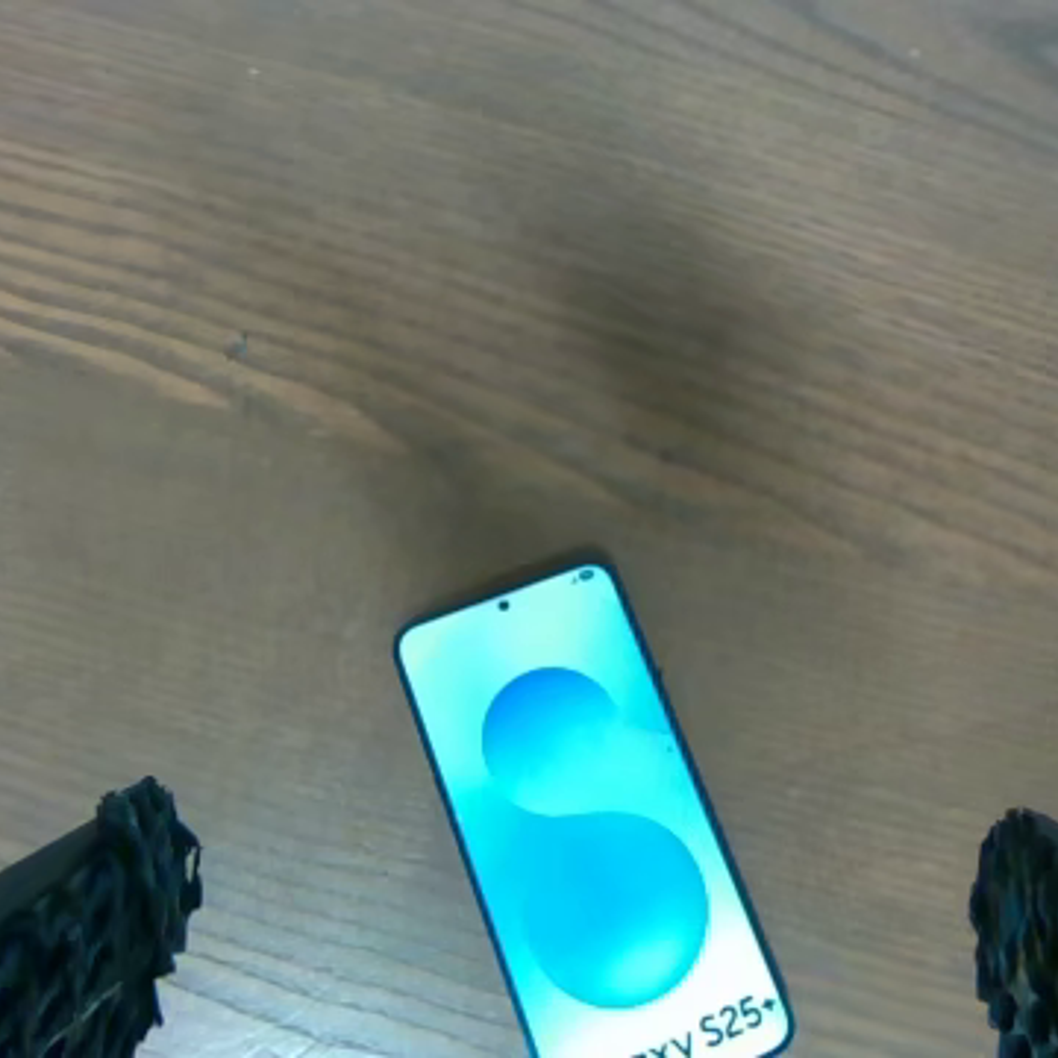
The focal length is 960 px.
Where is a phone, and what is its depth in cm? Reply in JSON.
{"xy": [639, 965], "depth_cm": 27.7}
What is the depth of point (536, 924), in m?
0.28
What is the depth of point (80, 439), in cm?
31.2
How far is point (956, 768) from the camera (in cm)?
31.4
